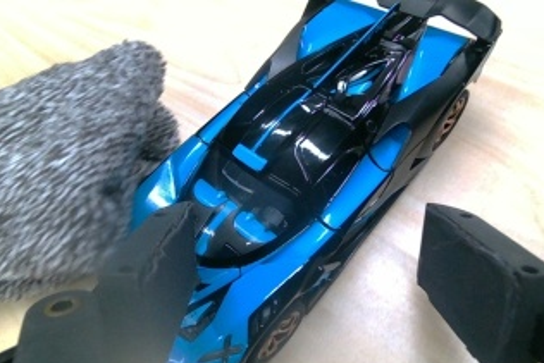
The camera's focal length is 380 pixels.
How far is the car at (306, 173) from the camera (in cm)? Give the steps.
True span ≈ 5.7 cm
Edges: (223, 108), (373, 225)
Span in the image = √((373 − 223)² + (225 − 108)²) = 190 px
Depth = focal length × true span ÷ span in the image = 380 × 5.7 ÷ 190 = 11.4 cm
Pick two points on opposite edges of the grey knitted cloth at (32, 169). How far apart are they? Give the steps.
True span ≈ 6.2 cm
Edges: (5, 87), (70, 280)
Span in the image = √((70 − 5)² + (280 − 87)²) = 204 px
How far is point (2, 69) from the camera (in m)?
0.217
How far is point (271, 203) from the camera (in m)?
0.107
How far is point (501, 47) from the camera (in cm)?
14.8
